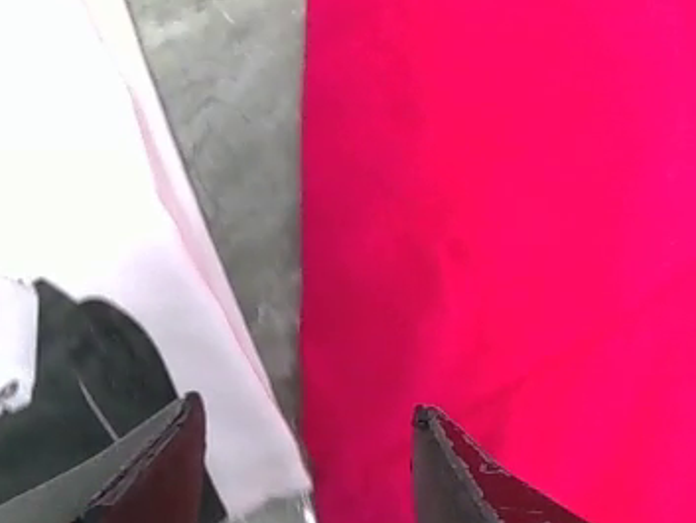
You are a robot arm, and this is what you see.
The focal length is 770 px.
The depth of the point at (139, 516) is 10.0 centimetres.
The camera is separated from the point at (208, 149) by 20.0 centimetres.
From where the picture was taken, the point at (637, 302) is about 22.3 centimetres away.
